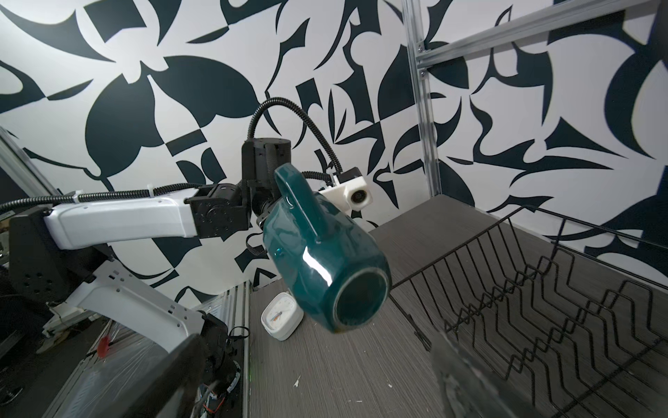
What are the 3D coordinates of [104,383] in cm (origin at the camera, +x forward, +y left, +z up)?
(63.4, 58.2, -43.9)

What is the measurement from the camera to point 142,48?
52.8cm

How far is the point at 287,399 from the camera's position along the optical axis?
438 millimetres

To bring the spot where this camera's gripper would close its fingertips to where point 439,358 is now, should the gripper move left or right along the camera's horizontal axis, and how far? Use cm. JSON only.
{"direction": "right", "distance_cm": 4.8}

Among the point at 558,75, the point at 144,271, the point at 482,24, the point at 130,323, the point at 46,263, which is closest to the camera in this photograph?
the point at 46,263

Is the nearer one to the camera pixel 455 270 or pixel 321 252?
pixel 321 252

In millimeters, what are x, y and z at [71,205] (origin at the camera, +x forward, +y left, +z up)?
(327, 347, 8)

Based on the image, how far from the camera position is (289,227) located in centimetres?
19.2

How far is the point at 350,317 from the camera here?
0.160 metres

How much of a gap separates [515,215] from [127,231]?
829 millimetres

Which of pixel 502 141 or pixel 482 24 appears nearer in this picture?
pixel 482 24

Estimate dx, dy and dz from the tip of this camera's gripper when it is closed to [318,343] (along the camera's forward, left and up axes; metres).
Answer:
(0.415, 0.000, -0.220)

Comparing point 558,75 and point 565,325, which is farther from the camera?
point 558,75

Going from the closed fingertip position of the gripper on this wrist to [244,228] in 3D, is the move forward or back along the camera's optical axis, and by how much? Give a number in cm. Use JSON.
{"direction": "forward", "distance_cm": 24.4}

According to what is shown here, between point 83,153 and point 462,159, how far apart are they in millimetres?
1006

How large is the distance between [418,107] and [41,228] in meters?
0.878

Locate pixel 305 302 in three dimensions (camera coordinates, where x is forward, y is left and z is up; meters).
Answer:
(0.164, 0.009, -0.060)

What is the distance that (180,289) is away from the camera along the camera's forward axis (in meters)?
0.744

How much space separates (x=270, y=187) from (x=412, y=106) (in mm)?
629

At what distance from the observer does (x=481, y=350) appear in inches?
15.29

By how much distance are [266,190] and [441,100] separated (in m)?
0.626

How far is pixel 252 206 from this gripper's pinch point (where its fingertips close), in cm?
28.1

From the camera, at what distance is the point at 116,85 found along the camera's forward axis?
21.08 inches

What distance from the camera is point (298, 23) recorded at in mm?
595

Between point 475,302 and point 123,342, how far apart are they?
3.315ft

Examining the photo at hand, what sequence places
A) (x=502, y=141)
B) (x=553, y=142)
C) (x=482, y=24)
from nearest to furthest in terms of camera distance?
1. (x=553, y=142)
2. (x=482, y=24)
3. (x=502, y=141)

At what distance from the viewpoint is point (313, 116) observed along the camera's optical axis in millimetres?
679
